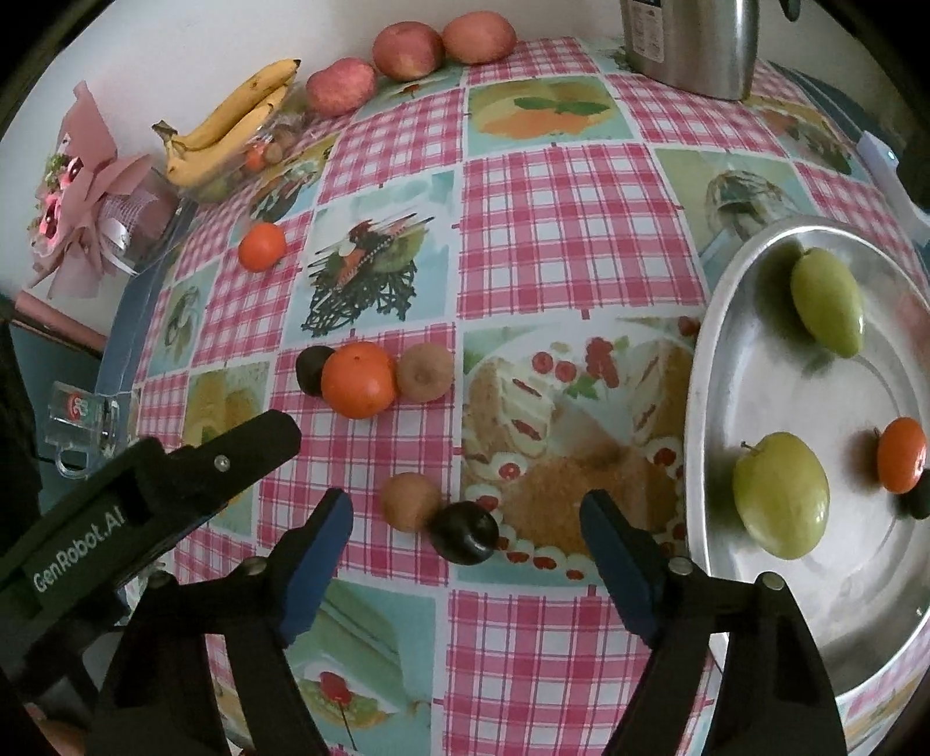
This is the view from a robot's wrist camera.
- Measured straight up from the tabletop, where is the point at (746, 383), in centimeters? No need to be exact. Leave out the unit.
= 0
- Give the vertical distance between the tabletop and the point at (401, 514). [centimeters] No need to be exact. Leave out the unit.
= 2
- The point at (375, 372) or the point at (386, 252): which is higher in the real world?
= point at (375, 372)
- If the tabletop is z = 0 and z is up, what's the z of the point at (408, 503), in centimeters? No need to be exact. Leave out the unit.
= 2
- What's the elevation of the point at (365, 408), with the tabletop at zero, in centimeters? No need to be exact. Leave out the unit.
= 2
